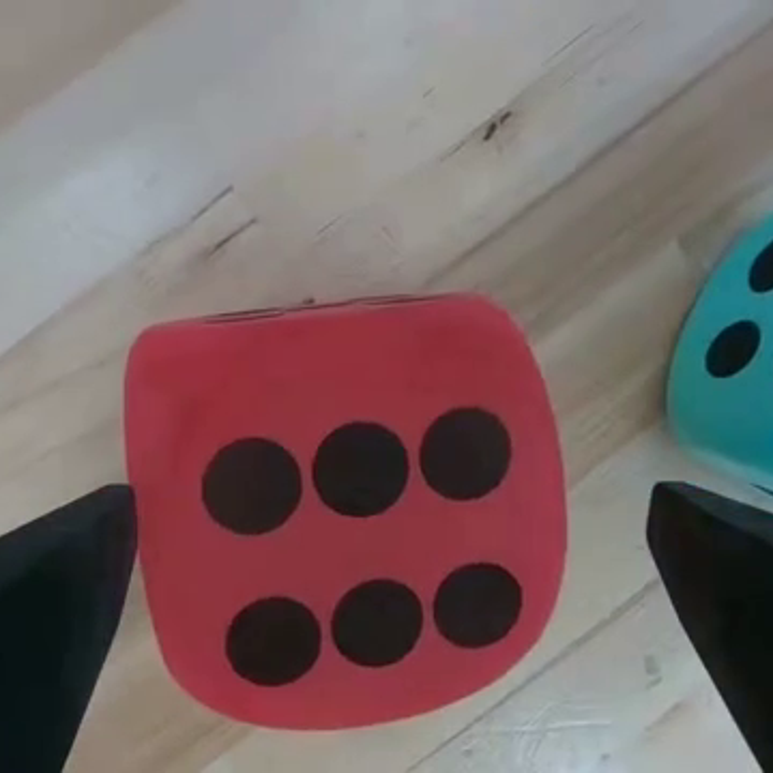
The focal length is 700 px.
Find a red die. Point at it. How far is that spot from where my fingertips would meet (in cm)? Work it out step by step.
Where the fingertips would meet: pixel (403, 515), depth ≈ 11.0 cm
Red die: pixel (342, 443), depth ≈ 11.6 cm
Ahead = object depth - fingertip depth = 11.6 - 11.0 = 0.6 cm
Right of the fingertips ≈ -1.0 cm
Down from the fingertips ≈ -1.1 cm
Distance = √(ahead² + right² + down²) = √(0.6² + (-1.0)² + (-1.1)²) = 1.6 cm
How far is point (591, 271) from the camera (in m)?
0.20
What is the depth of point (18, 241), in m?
0.18
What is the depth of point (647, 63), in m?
0.20
